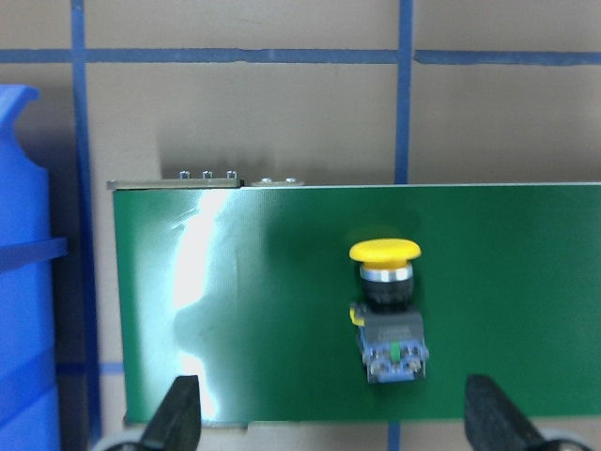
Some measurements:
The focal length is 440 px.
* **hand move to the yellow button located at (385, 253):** Right 3.6 centimeters, up 3.1 centimeters, forward 10.2 centimeters.
